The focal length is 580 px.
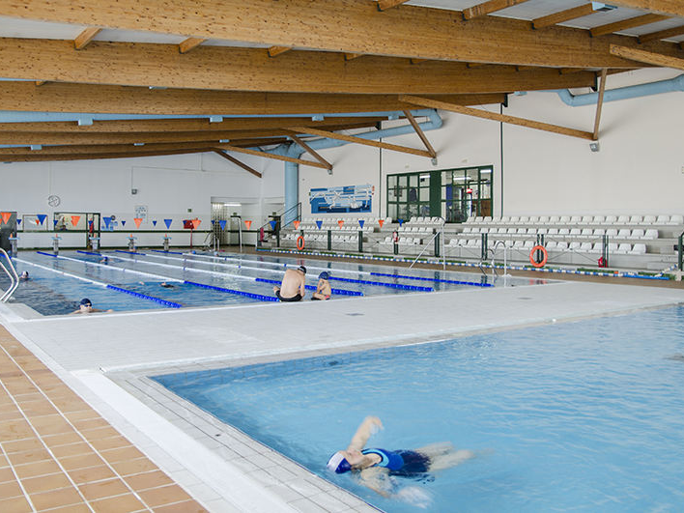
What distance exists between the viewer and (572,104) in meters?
15.3

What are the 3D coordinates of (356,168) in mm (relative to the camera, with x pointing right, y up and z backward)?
(585, 3555, -23640)

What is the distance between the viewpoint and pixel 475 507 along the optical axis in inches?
109

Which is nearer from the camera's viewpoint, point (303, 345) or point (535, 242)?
point (303, 345)

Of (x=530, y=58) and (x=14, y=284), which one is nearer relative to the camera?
(x=14, y=284)

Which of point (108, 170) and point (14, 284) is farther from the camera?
point (108, 170)

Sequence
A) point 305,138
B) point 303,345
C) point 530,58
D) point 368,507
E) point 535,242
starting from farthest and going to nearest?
point 305,138
point 535,242
point 530,58
point 303,345
point 368,507

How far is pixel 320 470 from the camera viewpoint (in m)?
3.18

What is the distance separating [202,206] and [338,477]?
26442mm

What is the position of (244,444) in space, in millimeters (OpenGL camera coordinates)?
(-459, -896, -2817)

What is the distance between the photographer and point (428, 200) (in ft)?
67.8

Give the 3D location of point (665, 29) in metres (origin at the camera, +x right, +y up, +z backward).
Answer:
(6.32, 4.44, -11.03)

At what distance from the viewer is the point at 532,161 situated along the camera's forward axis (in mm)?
16877

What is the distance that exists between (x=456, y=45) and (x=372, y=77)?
2.50 meters

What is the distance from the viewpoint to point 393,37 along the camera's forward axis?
823 cm

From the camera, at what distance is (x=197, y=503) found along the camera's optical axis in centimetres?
215

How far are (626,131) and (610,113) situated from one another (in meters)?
0.70

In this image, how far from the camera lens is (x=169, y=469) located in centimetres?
247

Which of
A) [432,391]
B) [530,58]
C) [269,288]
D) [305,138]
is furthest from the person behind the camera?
[305,138]

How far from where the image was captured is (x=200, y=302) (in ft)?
32.2

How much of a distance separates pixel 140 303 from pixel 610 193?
1186 cm

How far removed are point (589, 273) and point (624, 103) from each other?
15.2 ft

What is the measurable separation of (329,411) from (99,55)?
747 cm
